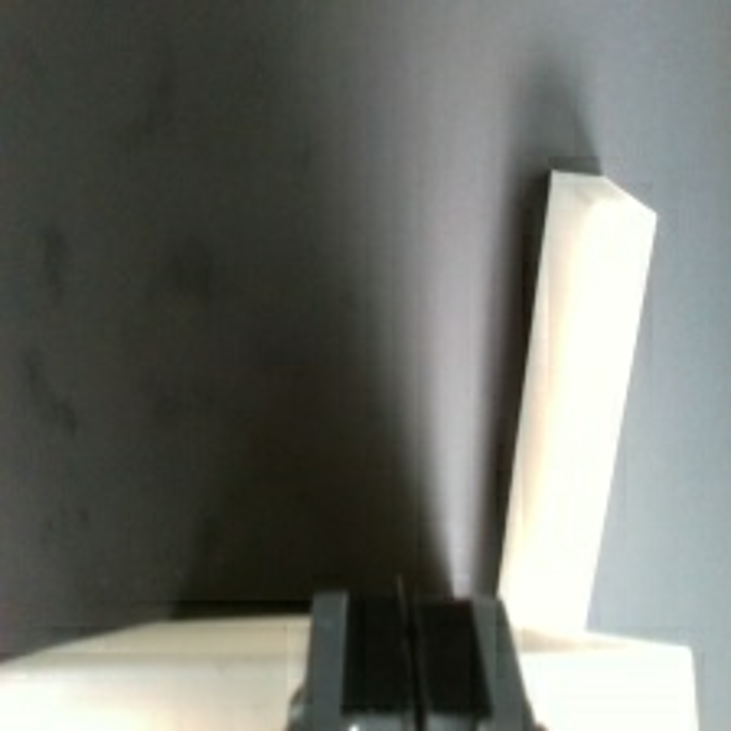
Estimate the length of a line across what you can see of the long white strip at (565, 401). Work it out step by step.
Real span ≈ 3.6 cm
Edges: (522, 396), (622, 409)
Span in pixels = √((622 - 522)² + (409 - 396)²) = 101 px
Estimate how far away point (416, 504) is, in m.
0.207
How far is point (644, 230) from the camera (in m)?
0.161
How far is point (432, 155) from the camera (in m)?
0.177
